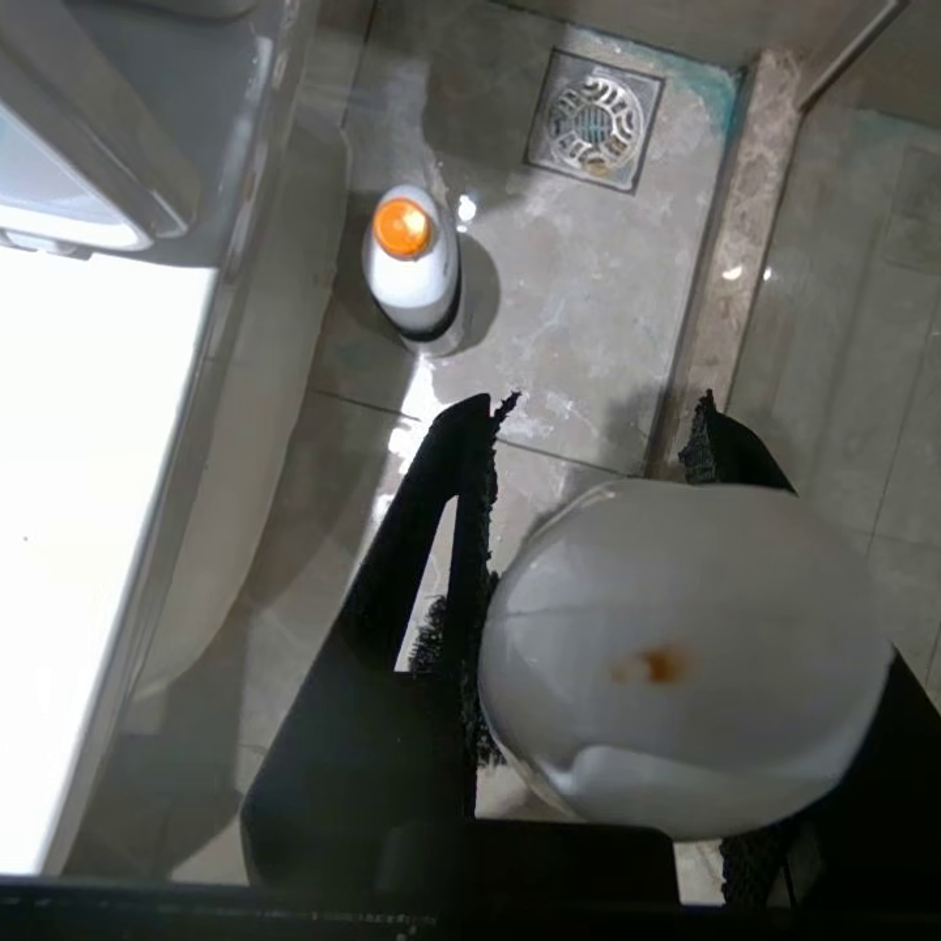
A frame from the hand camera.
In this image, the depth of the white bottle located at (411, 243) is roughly 47 centimeters.
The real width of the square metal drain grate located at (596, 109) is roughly 10 centimeters.
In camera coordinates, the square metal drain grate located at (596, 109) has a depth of 74 centimeters.
